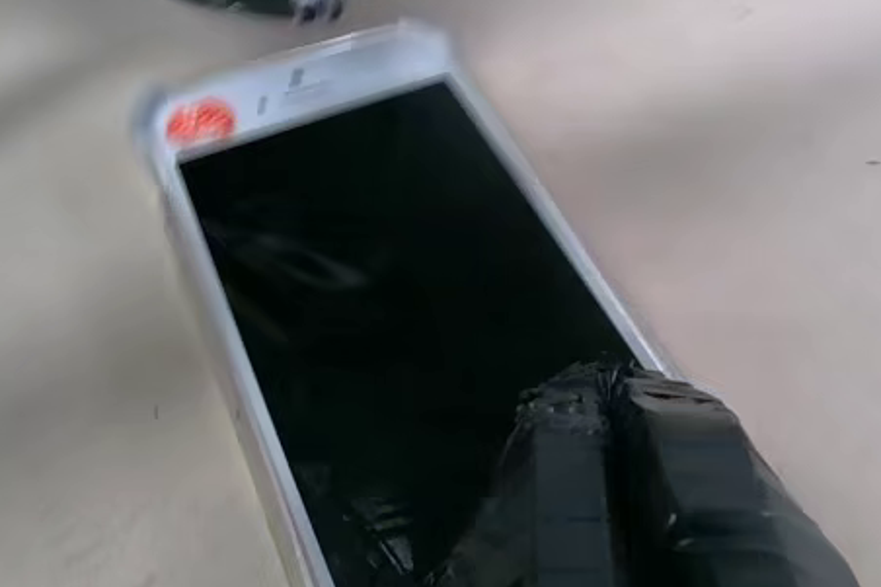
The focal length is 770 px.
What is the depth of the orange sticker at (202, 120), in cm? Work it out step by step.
Actual size ~ 1.3 cm
Edges: (169, 126), (234, 116)
Size in the image = sqrt((234 - 169)**2 + (126 - 116)**2) = 66 px
Depth = focal length * actual size / size in the image = 770 * 1.3 / 66 = 15.2 cm
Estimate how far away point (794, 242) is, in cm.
14.6
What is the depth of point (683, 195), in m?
0.15
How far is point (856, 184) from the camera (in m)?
0.15
